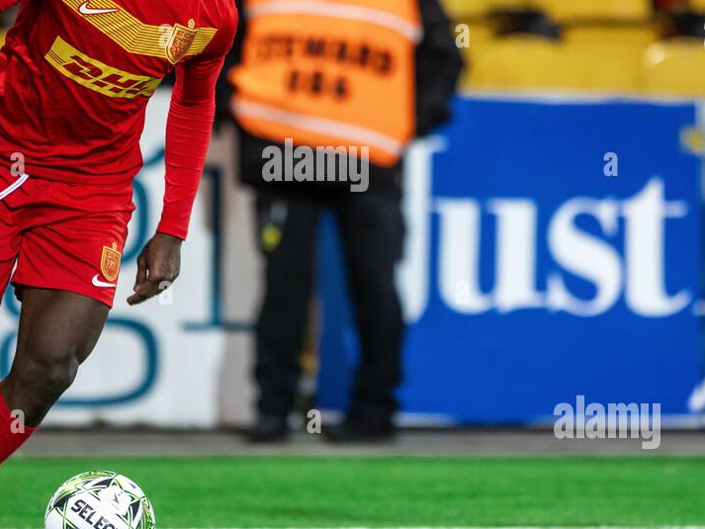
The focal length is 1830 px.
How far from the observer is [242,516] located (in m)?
6.91

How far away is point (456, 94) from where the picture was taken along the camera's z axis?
930 centimetres

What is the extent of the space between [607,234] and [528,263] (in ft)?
1.42

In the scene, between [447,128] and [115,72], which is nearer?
[115,72]

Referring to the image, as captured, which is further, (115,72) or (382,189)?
(382,189)

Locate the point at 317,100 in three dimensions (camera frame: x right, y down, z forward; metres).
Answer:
(-0.17, -0.80, 8.89)

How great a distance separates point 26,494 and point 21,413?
1903 millimetres

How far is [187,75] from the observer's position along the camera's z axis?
19.0 ft

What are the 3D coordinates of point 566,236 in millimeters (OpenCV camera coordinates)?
(1084, -141, 9313)

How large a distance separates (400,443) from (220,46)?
3829 mm

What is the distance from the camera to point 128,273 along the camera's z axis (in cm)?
896

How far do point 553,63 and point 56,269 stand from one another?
5.58 meters

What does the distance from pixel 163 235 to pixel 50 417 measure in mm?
3520

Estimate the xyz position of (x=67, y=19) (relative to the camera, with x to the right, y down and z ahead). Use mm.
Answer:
(-864, -744, 5515)

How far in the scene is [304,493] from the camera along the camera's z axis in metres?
7.56

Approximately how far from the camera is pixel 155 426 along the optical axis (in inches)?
362

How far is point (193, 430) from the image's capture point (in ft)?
30.3

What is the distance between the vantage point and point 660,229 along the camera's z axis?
9384mm

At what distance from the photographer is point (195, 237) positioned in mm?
9220

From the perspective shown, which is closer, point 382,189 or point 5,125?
point 5,125

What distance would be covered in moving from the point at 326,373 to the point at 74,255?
3.92 m
